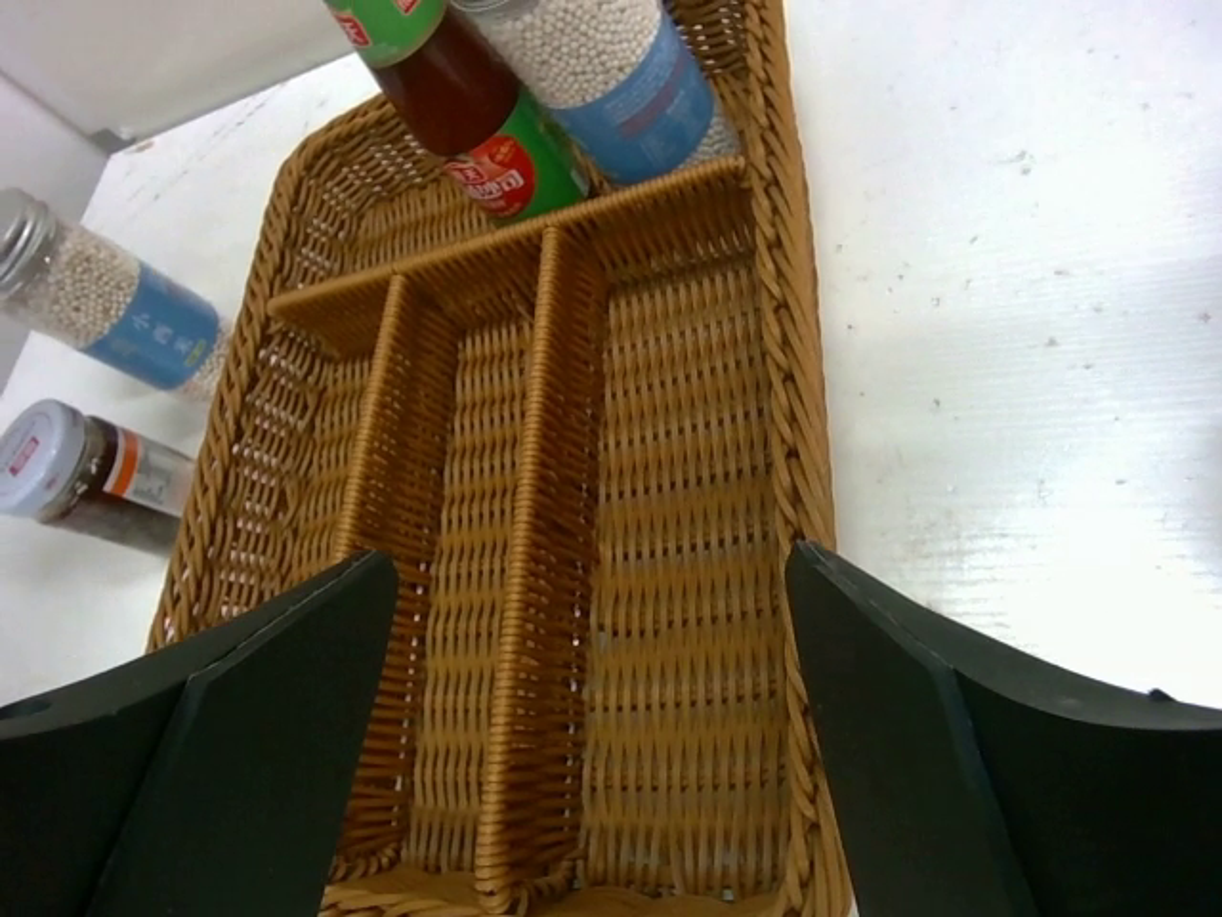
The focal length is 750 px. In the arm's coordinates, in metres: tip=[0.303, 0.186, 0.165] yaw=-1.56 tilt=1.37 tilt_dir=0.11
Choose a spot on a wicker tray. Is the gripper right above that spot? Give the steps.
Wicker tray: pixel (562, 409)
Where the gripper would land: (777, 681)
Gap right in the picture ≈ -0.064 m
Gap up in the picture ≈ 0.106 m
Picture right, in the arm's axes = (cos(yaw), sin(yaw)) = (cos(-1.56), sin(-1.56)) = (0.011, -1.000)
Picture up, in the arm's axes = (-sin(yaw), cos(yaw)) = (1.000, 0.011)
Move = gap right × picture right + gap up × picture up = -0.064 × (0.011, -1.000) + 0.106 × (1.000, 0.011) = (0.105, 0.065) m
Goal = tip + move = (0.303, 0.186) + (0.105, 0.065) = (0.408, 0.251) m
Distance to move = √(0.105² + 0.065²) = 0.123 m
Lined up (within 0.02 m)? 0.123 ≥ 0.02, so no
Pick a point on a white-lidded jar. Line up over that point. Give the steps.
White-lidded jar: pixel (73, 287)
Where the gripper would land: (777, 681)
Gap right in the picture ≈ -0.301 m
Gap up in the picture ≈ 0.203 m
Picture right, in the arm's axes = (cos(yaw), sin(yaw)) = (cos(-1.56), sin(-1.56)) = (0.011, -1.000)
Picture up, in the arm's axes = (-sin(yaw), cos(yaw)) = (1.000, 0.011)
Move = gap right × picture right + gap up × picture up = -0.301 × (0.011, -1.000) + 0.203 × (1.000, 0.011) = (0.200, 0.303) m
Goal = tip + move = (0.303, 0.186) + (0.200, 0.303) = (0.503, 0.489) m
Distance to move = √(0.200² + 0.303²) = 0.363 m
Lined up before the move (within 0.02 m)? 0.363 ≥ 0.02, so no
